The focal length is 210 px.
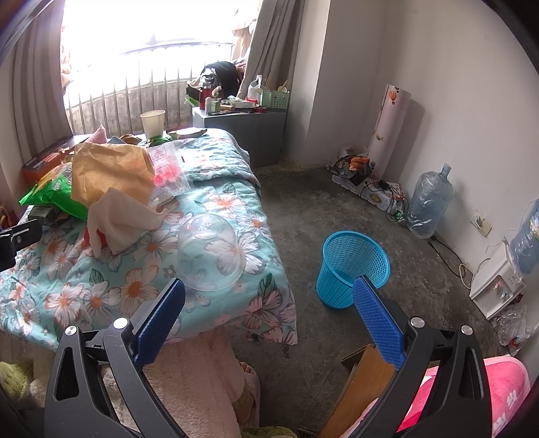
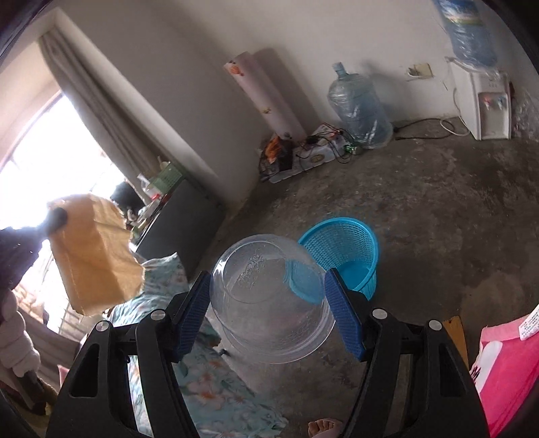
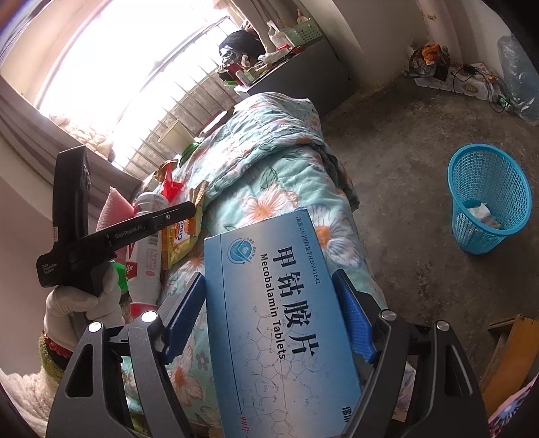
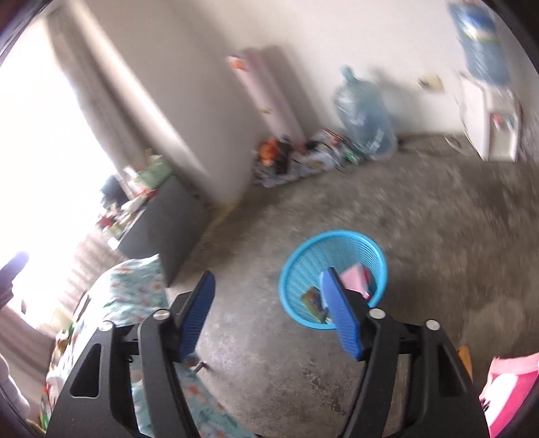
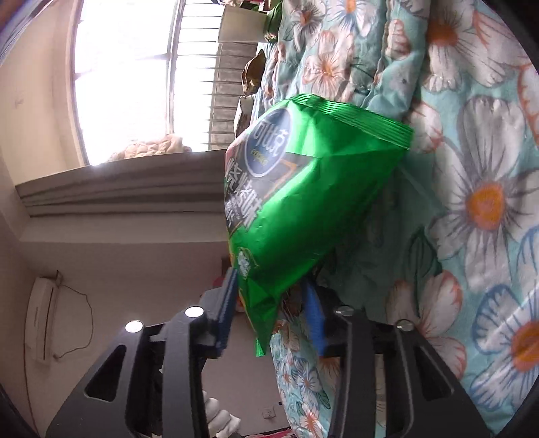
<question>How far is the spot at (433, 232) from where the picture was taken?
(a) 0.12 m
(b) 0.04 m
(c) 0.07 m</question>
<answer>(c) 0.07 m</answer>
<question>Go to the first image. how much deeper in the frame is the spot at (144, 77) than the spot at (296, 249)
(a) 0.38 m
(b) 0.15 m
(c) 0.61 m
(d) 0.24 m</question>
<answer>(c) 0.61 m</answer>
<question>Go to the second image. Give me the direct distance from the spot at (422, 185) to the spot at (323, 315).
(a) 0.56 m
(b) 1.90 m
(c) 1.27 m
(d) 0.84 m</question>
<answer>(d) 0.84 m</answer>
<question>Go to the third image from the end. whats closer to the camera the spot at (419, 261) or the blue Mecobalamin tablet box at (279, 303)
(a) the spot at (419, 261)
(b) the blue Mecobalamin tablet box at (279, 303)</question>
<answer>(b) the blue Mecobalamin tablet box at (279, 303)</answer>
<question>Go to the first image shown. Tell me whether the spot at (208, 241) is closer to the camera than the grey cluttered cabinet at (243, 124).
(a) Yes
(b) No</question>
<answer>(a) Yes</answer>
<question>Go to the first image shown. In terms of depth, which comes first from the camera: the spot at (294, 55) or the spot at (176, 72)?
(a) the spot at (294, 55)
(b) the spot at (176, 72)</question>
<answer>(a) the spot at (294, 55)</answer>
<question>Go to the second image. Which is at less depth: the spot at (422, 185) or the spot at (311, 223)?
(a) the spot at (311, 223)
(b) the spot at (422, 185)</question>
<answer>(b) the spot at (422, 185)</answer>
